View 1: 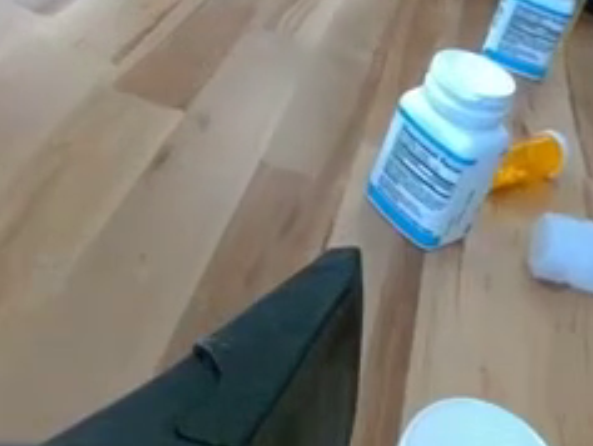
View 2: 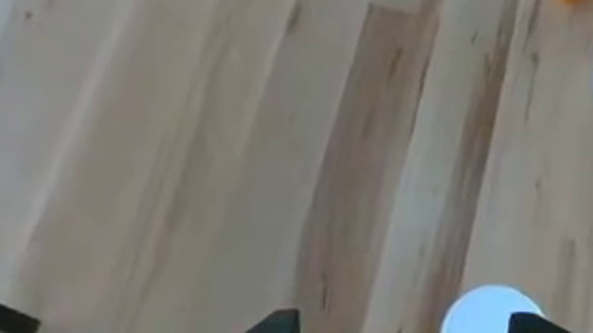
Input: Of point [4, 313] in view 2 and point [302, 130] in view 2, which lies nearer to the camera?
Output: That would be point [4, 313] in view 2.
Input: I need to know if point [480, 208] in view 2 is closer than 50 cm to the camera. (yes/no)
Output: Yes.
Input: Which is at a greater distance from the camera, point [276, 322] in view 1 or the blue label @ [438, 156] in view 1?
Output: The blue label @ [438, 156] in view 1 is the more distant one.
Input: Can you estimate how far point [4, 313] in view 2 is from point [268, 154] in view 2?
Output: Looks like 14.9 cm.
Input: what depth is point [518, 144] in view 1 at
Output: It's 44.3 cm away.
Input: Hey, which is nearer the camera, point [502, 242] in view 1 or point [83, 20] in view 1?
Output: The nearer one is point [502, 242] in view 1.
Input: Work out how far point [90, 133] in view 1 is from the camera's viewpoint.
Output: I'd estimate 38.6 cm.
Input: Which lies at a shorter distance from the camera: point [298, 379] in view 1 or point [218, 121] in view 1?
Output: It's point [298, 379] in view 1.
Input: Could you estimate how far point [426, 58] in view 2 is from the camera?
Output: It's about 36.9 cm away.
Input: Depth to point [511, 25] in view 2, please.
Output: Around 37.6 cm.
